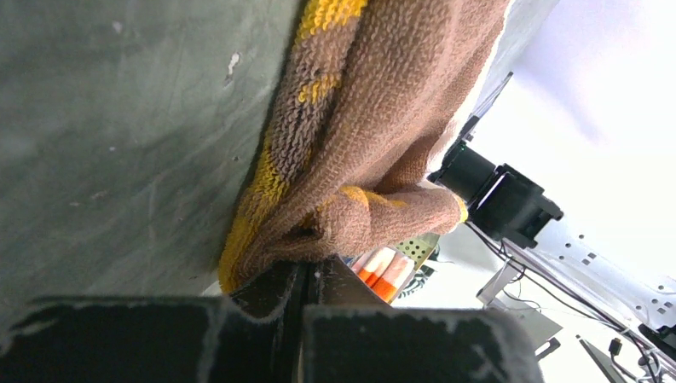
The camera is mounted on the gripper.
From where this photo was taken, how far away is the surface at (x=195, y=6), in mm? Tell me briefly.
The camera sees the surface at (x=195, y=6) at a depth of 52 mm.
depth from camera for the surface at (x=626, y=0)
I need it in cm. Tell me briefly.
From the viewpoint of this photo, the surface at (x=626, y=0) is 54.9 cm away.
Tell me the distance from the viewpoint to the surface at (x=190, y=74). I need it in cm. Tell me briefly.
Seen from the camera, the surface at (x=190, y=74) lies at a depth of 5.9 cm.
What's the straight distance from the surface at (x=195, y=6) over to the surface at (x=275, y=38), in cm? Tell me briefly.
The 3D distance between the surface at (x=195, y=6) and the surface at (x=275, y=38) comes to 2.1 cm.
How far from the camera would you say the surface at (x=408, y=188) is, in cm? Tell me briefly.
Looking through the camera, the surface at (x=408, y=188) is about 16.2 cm away.
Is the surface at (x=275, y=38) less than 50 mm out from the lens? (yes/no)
no
